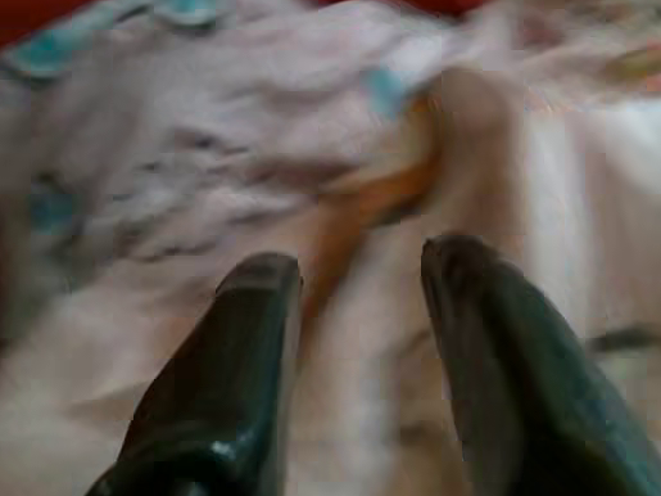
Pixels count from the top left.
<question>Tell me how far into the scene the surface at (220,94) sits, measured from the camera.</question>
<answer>33.2 centimeters</answer>
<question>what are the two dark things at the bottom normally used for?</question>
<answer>they're gripper fingers, used for grabbing and holding things.</answer>
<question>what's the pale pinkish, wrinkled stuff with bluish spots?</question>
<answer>it looks like a crumpled piece of cloth.</answer>
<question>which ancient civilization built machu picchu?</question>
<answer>the inca</answer>
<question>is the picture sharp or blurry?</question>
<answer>pretty blurry</answer>
